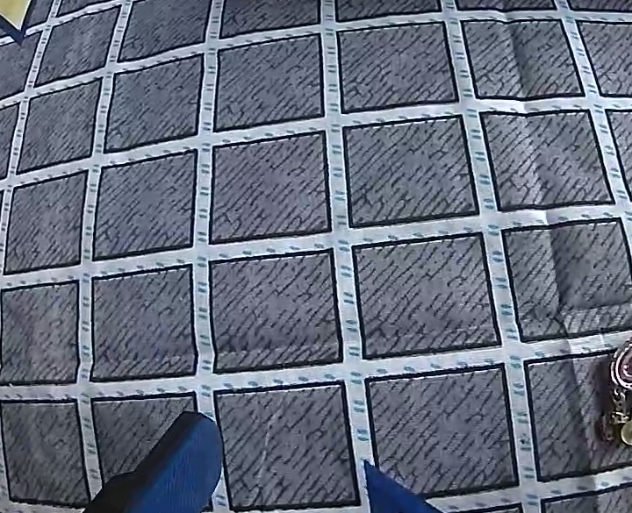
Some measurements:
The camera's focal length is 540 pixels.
Operator: What's the depth to the surface at column 330, row 343 (centimeters)? Just the number.
Robot: 14.7
Operator: What's the depth to the surface at column 523, row 148 (centimeters)? Just the number.
Robot: 15.3
Operator: What's the depth to the surface at column 362, row 175 (centimeters)? Just the number.
Robot: 16.1
Operator: What's the depth to the surface at column 240, row 338 (centimeters)? Just the number.
Robot: 15.2
